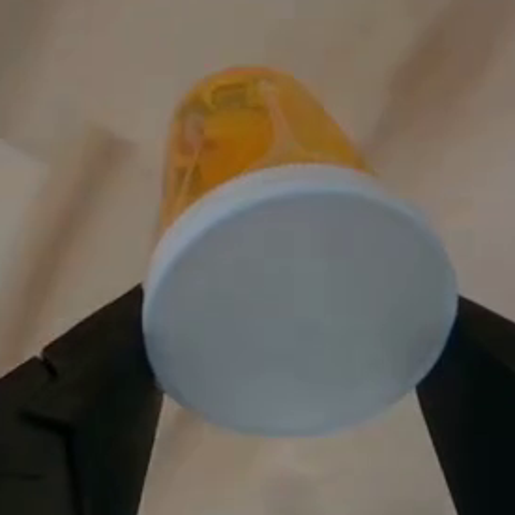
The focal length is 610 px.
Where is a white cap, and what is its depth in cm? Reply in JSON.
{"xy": [302, 298], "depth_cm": 8.3}
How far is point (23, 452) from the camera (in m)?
0.052
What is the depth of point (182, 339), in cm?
8.5
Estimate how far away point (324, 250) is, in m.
0.080
